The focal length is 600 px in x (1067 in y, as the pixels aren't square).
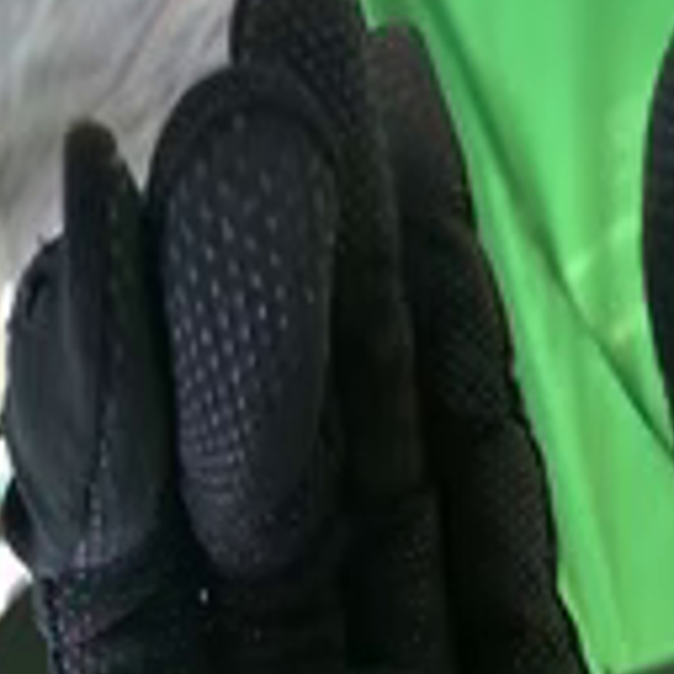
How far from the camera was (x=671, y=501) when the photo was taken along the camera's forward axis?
4.746 feet

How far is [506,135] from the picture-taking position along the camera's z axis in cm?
140.9

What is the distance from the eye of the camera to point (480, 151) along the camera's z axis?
1.437m

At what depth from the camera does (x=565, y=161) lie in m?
1.373

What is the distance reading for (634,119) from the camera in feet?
4.241

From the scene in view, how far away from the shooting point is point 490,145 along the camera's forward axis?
1425 mm

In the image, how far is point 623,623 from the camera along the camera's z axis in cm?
154.6
